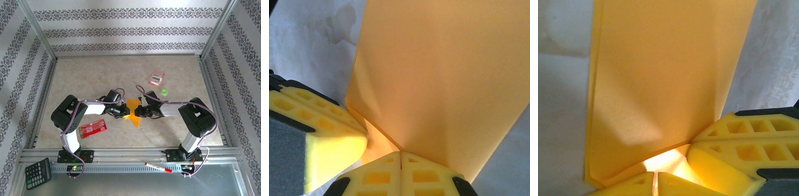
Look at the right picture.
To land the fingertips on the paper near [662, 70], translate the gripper 2 millimetres to the right, 53 millimetres up and 6 millimetres forward.
